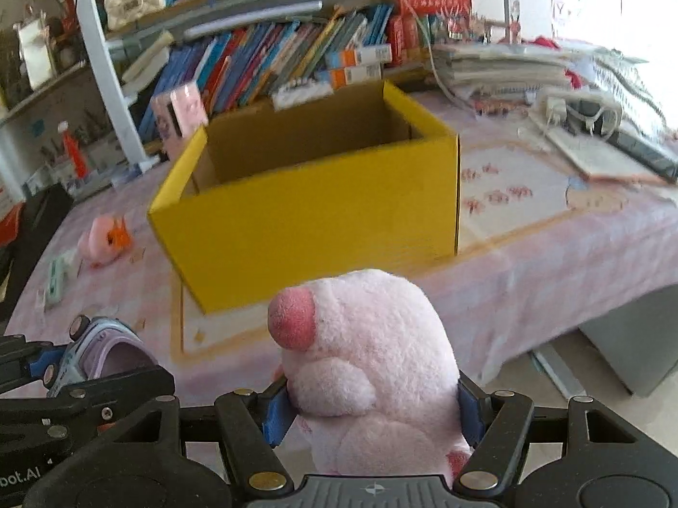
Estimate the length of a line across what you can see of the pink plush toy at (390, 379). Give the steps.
Physical size ≈ 5.2 cm
Edge pixels: (296, 408), (454, 360)
Size in the image = √((454 - 296)² + (408 - 360)²) = 165 px
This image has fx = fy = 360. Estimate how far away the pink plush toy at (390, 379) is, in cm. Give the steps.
Depth = focal length × physical size / size in the image = 360 × 5.2 / 165 = 11.3 cm
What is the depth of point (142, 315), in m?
0.321
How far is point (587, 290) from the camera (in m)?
0.385
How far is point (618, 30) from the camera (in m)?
1.007
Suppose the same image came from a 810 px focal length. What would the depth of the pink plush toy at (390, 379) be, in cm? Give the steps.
Depth = focal length × physical size / size in the image = 810 × 5.2 / 165 = 25.5 cm
